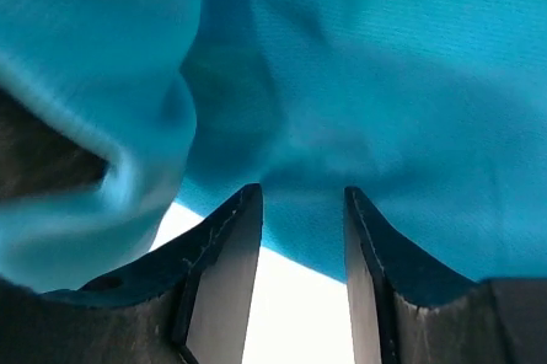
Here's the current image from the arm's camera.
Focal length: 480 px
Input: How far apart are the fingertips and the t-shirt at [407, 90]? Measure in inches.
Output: 1.8
